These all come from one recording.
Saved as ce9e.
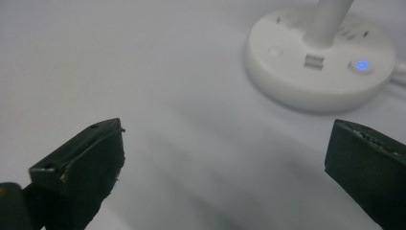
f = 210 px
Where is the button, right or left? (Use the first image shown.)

right

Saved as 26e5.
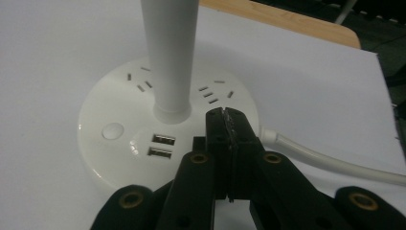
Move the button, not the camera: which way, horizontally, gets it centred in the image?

right

